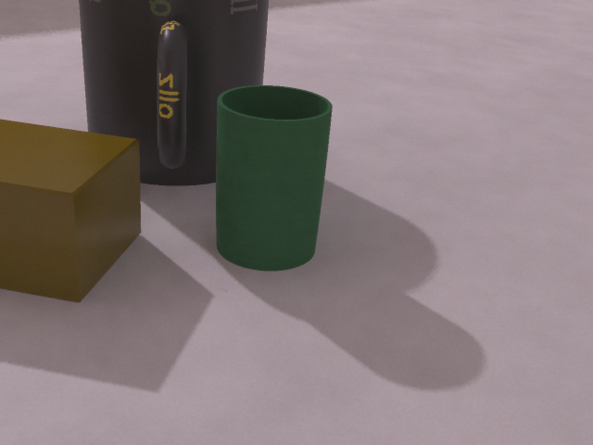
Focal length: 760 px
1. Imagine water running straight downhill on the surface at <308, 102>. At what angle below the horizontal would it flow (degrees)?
90
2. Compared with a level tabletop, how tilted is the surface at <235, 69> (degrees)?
89
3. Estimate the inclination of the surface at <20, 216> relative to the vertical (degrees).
0
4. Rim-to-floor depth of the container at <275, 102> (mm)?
45
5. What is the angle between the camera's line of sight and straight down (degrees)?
64
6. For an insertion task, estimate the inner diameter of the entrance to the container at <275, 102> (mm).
34
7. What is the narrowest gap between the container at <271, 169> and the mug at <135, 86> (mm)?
15
